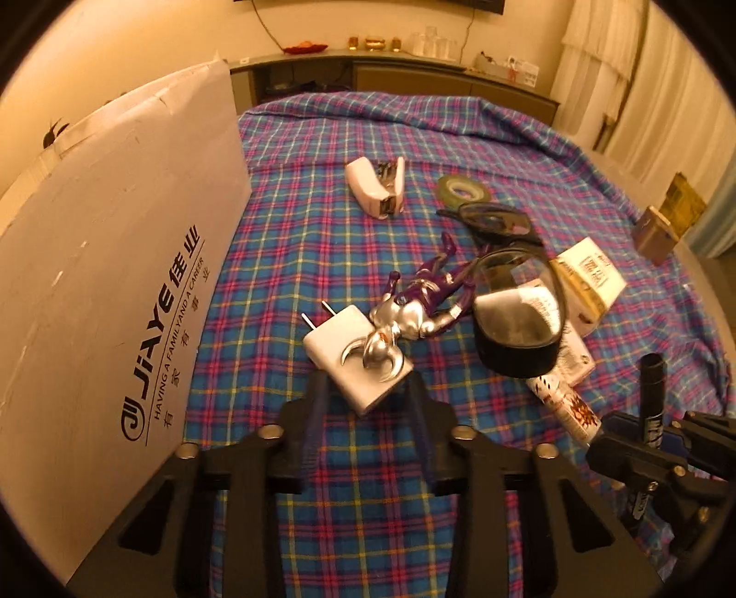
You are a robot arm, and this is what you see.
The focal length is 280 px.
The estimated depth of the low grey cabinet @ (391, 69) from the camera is 0.95 m.
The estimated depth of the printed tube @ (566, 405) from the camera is 0.11 m.
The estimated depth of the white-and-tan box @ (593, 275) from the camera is 0.15 m.
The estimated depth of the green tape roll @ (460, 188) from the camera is 0.23 m.
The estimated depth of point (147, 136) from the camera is 0.07 m.
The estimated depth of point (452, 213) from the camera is 0.19 m.
